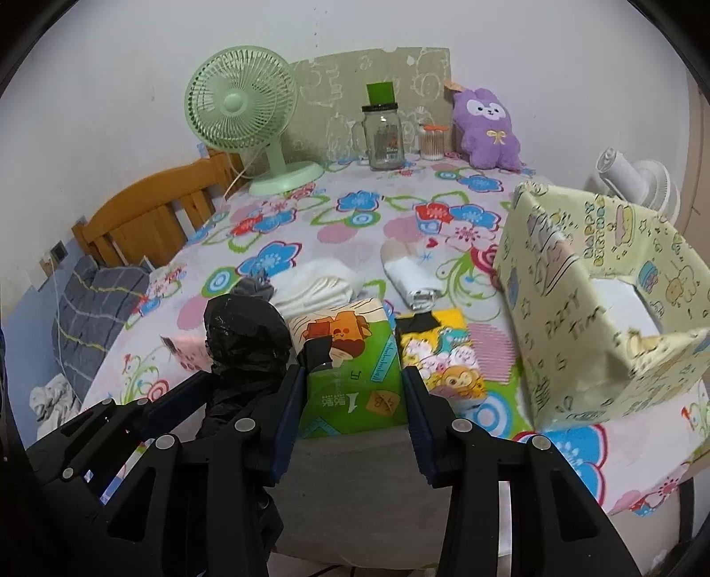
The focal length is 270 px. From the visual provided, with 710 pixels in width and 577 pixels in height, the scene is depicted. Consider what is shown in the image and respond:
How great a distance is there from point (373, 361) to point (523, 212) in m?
0.14

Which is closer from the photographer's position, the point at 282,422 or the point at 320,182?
the point at 282,422

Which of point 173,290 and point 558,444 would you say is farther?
point 173,290

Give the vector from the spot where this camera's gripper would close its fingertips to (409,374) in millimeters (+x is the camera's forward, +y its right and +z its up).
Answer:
(-20, 22, 7)

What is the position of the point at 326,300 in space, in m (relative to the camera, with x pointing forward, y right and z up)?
(0.205, -0.020, 0.003)

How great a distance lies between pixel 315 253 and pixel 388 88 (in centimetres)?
37.2

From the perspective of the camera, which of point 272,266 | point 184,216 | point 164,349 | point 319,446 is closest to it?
point 319,446

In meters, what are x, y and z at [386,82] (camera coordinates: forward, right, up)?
(0.387, 0.063, 0.417)

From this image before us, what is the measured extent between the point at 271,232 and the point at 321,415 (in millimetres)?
328

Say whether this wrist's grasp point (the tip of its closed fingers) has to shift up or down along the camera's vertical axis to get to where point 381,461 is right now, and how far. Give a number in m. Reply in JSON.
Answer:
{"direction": "down", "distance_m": 0.058}

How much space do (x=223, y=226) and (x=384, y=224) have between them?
0.30 m

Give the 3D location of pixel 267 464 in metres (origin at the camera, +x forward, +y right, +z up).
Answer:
(0.065, -0.024, -0.045)

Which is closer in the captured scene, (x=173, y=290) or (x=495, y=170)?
(x=173, y=290)

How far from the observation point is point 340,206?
15.94 inches

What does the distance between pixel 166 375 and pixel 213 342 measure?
14.5cm

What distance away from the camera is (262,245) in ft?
1.17

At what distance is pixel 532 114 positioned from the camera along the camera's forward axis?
45.9 cm

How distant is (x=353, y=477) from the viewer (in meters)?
0.14

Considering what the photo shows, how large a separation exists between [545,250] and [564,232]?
90 mm

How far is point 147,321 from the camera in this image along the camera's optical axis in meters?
0.28

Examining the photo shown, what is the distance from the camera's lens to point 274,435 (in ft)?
0.24

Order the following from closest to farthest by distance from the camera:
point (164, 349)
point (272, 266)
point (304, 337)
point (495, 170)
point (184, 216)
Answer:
1. point (304, 337)
2. point (164, 349)
3. point (272, 266)
4. point (495, 170)
5. point (184, 216)

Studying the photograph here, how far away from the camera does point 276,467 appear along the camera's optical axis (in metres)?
0.07

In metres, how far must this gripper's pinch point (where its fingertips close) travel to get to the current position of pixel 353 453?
0.06

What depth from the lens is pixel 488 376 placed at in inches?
6.74

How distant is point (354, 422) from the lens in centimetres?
10.4

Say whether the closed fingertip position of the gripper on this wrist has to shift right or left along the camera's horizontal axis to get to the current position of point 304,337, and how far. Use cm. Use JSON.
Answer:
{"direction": "left", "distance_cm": 2.5}
